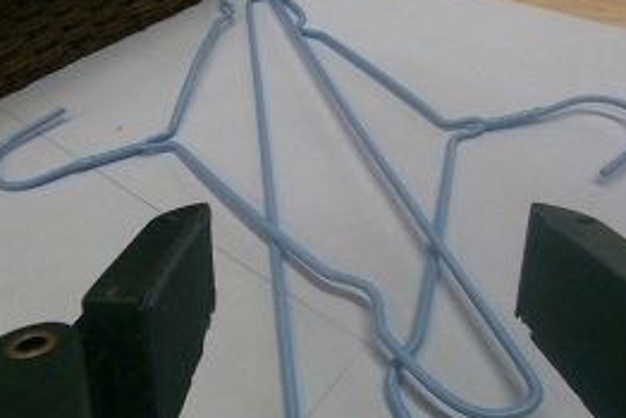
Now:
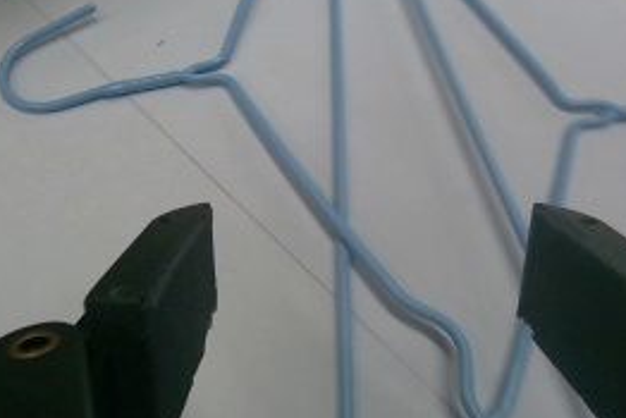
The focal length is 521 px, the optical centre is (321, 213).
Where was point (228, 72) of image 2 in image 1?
[175, 140]
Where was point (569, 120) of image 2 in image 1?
[449, 135]
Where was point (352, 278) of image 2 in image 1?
[285, 268]
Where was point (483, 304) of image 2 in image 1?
[393, 270]
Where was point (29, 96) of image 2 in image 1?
[13, 178]
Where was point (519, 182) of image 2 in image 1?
[414, 184]
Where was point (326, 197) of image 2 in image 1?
[260, 213]
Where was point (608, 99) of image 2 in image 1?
[477, 115]
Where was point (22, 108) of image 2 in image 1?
[6, 188]
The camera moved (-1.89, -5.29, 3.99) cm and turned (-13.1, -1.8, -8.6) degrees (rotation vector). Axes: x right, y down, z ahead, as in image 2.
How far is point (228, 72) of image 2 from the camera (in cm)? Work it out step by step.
In image 1: (175, 140)
Lens distortion: small
With the camera's turn undone = (175, 140) rotated by (13.1, 1.8, 8.6) degrees = (206, -8)
Disparity in y = -8 - 72 = -80 px
Pixels from centre = -8 - 213 = -221 px
Depth = (focal length * move down - pixels from centre * move ahead) / disparity = (521 * (-5.29) - (-221) * 3.99) / (-80) = (-2756.09 - (-881.79)) / (-80) = -1874.3 / (-80) = 23.4 cm
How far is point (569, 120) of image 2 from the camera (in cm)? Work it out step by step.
In image 1: (449, 135)
Lens distortion: small
With the camera's turn undone = (449, 135) rotated by (13.1, 1.8, 8.6) degrees = (495, 29)
Disparity in y = 29 - 120 = -91 px
Pixels from centre = 29 - 213 = -184 px
Depth = (focal length * move down - pixels from centre * move ahead) / disparity = (521 * (-5.29) - (-184) * 3.99) / (-91) = (-2756.09 - (-734.16)) / (-91) = -2021.93 / (-91) = 22.2 cm
